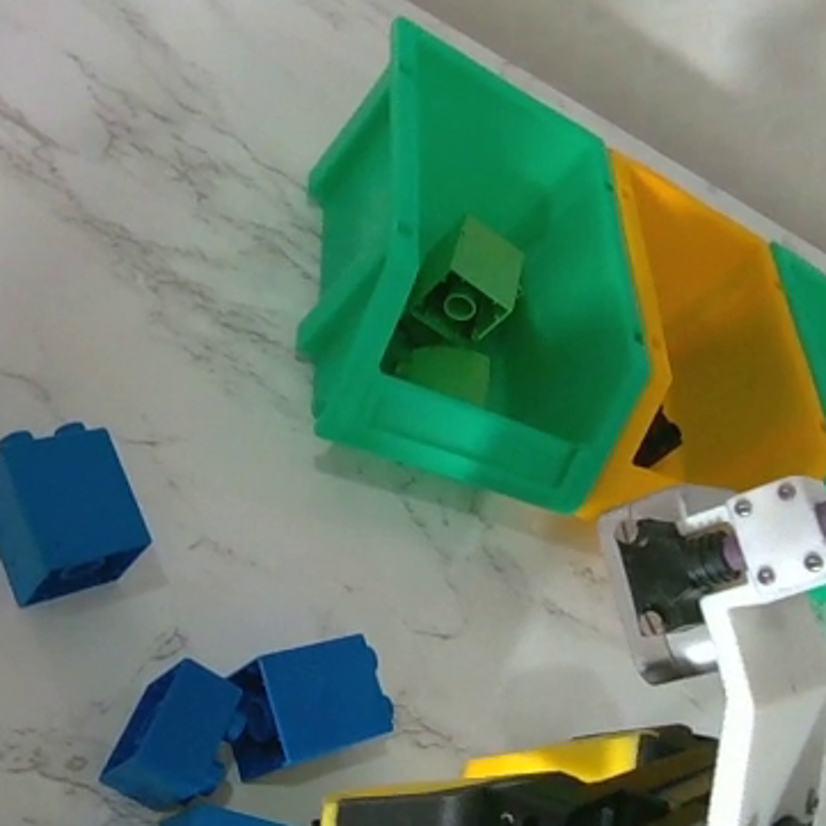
(1) Would the blue brick @ (56, 495) have to move leftward in the picture to reach its centre?
Solution: no
(2) In a right-to-left scan of the image, is the yellow container @ (731, 380) met after or before the midpoint?
Solution: before
